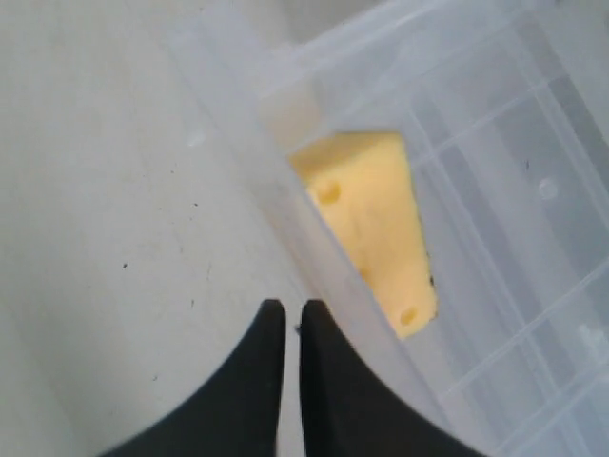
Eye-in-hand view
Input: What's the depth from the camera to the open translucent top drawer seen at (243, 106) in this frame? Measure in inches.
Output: Around 12.4 in.
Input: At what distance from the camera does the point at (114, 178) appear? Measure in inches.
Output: Somewhere near 10.6 in.
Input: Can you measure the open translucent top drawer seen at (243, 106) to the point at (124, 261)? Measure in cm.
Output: It's about 12.6 cm.
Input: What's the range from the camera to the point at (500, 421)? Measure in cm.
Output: 29.9 cm.
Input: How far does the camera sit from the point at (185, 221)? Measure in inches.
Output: Depth: 10.9 in.
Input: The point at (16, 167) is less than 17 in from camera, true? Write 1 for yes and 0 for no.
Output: 1
